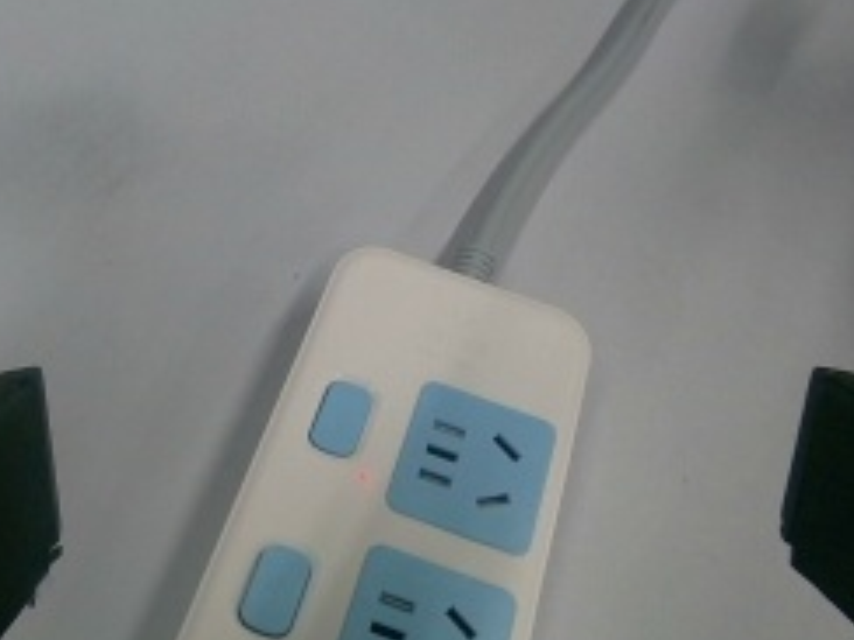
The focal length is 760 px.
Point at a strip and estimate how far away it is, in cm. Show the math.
Position in the image: (393, 515)
Edge pixels: (322, 295), (577, 402)
Apparent size = sqrt((577 - 322)^2 + (402 - 295)^2) = 277 px
Real size ≈ 6.9 cm
Depth = focal length * real size / apparent size = 760 * 6.9 / 277 = 18.9 cm
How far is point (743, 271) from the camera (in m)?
0.25
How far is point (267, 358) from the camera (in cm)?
21.9
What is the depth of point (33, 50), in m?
0.26
